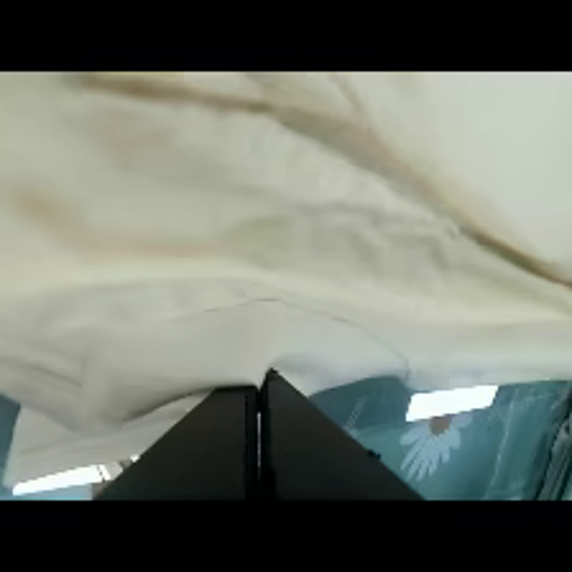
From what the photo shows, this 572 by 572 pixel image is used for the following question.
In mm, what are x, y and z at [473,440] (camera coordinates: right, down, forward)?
(193, 135, 572)

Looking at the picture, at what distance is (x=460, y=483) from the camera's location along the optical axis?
1.912ft

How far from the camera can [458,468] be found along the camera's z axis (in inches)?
22.39

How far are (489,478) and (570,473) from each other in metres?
0.22

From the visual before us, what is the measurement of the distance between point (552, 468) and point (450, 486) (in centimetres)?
26.4

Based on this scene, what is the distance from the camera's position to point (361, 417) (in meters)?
0.43

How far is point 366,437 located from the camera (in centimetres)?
44.0

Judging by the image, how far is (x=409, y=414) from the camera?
1.553 feet

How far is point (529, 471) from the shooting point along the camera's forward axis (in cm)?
70.5

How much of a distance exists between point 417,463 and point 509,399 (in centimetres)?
14.7

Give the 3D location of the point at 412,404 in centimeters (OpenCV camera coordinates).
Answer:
(11.2, 8.4, 47.1)

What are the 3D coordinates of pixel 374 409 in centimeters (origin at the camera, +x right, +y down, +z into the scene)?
(7.6, 8.1, 43.5)

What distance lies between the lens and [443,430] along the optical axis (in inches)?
20.54

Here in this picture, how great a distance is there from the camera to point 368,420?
0.44m

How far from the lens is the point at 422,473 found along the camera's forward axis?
1.711 feet
